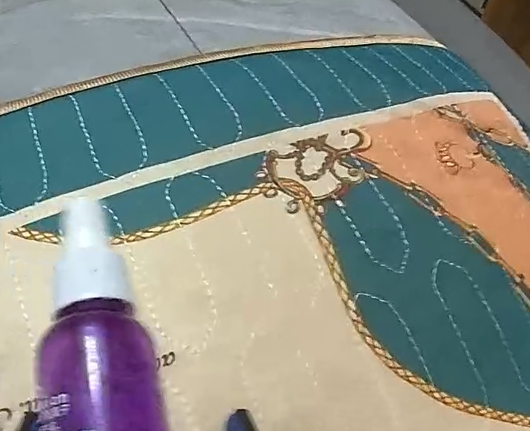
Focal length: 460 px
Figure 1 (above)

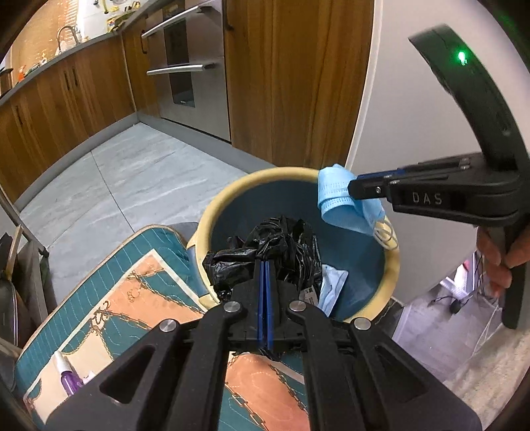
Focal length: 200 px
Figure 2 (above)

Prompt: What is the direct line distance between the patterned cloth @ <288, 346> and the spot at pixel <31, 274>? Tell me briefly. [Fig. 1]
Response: Around 8.4 centimeters, point to point.

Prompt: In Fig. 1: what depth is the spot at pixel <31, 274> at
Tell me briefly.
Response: Maybe 13.1 centimeters.

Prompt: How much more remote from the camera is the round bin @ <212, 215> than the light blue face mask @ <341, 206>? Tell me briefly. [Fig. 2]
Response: 7.9 centimeters behind.

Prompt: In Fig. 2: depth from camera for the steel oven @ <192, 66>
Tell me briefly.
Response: Looks like 48.9 centimeters.

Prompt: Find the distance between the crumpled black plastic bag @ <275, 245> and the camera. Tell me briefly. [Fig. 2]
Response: Depth: 12.6 centimeters.

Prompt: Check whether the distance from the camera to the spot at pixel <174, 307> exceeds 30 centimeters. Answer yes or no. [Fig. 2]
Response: No

